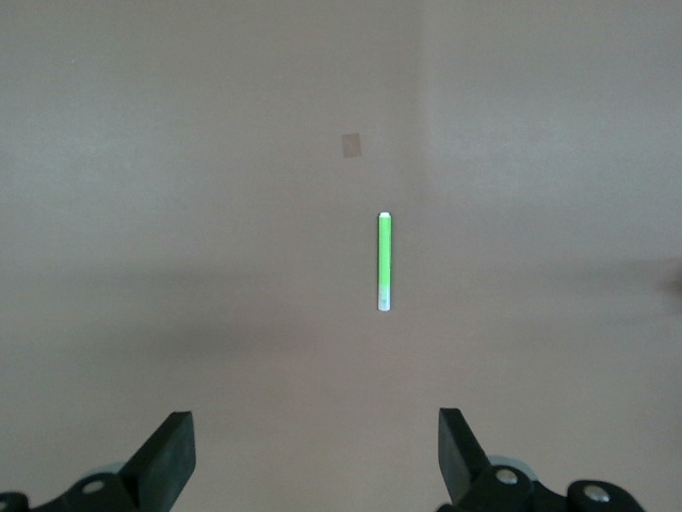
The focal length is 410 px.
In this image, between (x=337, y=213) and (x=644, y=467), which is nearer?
(x=337, y=213)

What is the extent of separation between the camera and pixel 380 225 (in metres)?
0.549

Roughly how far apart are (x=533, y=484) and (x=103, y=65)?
628 millimetres

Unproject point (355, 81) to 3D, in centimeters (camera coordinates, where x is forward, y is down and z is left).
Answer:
(52.8, -22.9, -1.4)

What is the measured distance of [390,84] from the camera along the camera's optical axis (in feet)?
1.735

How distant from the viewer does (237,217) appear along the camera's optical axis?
21.65 inches

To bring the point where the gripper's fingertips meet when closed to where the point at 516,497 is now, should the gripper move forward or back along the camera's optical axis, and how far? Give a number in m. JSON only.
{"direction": "back", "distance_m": 0.069}

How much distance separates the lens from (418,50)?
523 mm

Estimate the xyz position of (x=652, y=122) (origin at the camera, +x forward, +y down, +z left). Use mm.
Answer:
(537, -182, -405)

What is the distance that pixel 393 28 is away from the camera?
51.9cm

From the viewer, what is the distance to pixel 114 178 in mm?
542

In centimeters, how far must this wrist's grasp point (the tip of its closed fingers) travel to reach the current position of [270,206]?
41.7

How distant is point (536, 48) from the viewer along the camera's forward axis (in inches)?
20.63

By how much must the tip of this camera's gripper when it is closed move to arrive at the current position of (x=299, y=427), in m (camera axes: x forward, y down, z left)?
(0.426, 0.177, 0.053)

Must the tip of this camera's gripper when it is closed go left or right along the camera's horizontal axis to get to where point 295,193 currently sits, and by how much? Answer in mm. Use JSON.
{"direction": "left", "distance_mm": 54}

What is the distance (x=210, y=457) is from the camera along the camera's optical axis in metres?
0.596

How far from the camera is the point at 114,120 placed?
532mm

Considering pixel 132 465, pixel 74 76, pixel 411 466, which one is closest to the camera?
pixel 132 465

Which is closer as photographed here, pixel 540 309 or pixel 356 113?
pixel 356 113

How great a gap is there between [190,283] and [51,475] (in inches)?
14.09

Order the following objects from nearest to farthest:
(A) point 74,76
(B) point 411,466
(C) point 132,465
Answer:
(C) point 132,465 < (A) point 74,76 < (B) point 411,466

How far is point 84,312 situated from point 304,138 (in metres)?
0.384

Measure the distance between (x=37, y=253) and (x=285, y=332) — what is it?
351mm

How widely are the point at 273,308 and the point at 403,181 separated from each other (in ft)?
0.804

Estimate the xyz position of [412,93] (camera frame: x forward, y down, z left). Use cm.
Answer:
(53.0, -21.5, -8.8)

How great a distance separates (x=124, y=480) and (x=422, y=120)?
51.4cm

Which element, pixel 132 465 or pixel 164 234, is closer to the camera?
pixel 132 465
